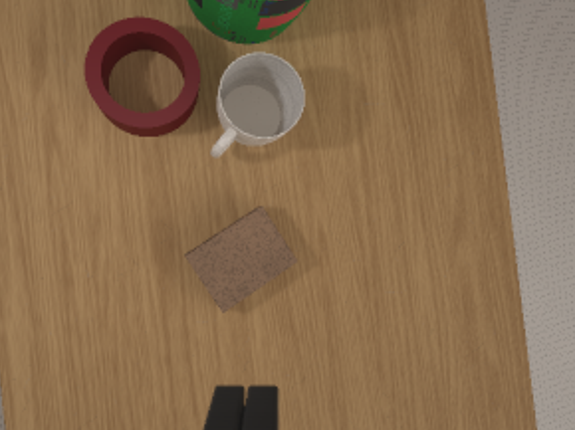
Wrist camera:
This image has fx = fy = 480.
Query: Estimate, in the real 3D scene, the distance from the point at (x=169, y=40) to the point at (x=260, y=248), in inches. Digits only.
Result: 8.6
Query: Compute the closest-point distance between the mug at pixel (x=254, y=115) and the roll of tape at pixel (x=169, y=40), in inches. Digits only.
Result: 0.7
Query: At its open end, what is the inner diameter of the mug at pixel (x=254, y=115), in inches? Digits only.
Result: 3.0
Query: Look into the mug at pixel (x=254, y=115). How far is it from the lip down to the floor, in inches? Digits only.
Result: 3.0
